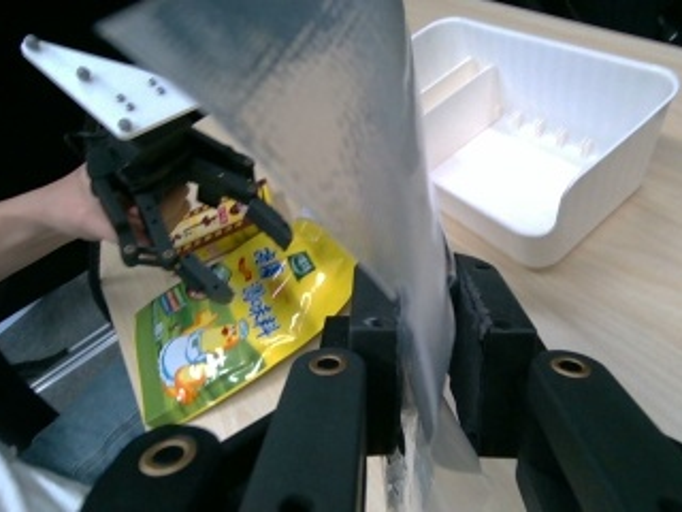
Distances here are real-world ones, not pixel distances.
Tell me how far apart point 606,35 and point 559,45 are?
202 mm

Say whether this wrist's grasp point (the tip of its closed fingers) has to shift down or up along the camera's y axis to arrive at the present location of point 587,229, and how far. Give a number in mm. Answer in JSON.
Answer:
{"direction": "up", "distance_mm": 28}

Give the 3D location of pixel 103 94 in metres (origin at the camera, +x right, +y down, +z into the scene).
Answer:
(-0.136, -0.092, 0.275)

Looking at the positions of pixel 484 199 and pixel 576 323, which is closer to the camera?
pixel 576 323

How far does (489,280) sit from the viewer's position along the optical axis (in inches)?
3.61

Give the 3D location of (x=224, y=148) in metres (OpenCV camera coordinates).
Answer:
(-0.082, -0.077, 0.338)

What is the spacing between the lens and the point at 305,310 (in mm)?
363

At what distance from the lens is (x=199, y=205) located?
1.609 ft

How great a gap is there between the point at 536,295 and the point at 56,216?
0.39m

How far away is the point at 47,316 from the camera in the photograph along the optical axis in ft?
5.27

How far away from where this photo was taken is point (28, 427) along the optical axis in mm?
622

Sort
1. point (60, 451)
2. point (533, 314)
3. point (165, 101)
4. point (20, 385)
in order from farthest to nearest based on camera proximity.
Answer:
point (20, 385) > point (60, 451) > point (533, 314) > point (165, 101)

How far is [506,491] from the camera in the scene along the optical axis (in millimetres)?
254

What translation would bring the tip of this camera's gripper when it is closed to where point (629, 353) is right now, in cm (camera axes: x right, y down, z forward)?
(16.3, 5.2, 16.4)

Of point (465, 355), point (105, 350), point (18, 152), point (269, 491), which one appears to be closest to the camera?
point (269, 491)

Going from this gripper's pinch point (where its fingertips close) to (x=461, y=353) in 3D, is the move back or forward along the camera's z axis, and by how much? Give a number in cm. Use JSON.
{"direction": "back", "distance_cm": 2.4}

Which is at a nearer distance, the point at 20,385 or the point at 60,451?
the point at 60,451

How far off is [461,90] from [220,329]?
0.950 ft

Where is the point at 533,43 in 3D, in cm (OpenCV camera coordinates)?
(15.7, -17.3, 36.5)

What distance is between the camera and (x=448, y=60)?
446mm

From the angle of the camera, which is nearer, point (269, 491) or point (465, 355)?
point (269, 491)

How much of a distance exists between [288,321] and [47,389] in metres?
1.32

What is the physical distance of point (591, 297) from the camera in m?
0.31

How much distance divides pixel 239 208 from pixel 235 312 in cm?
12.6

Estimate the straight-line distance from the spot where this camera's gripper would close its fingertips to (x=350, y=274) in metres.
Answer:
0.26

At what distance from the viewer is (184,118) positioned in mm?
321

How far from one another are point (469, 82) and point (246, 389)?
0.32m
